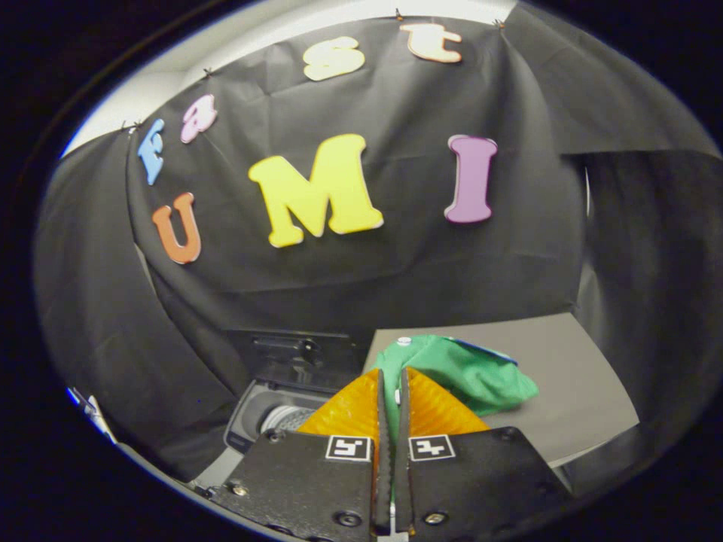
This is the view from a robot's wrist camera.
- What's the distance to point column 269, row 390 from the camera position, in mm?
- 552 mm.
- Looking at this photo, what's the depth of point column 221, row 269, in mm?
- 798 mm.
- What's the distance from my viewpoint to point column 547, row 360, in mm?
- 232 mm.
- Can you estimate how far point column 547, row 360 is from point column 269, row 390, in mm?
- 641 mm.
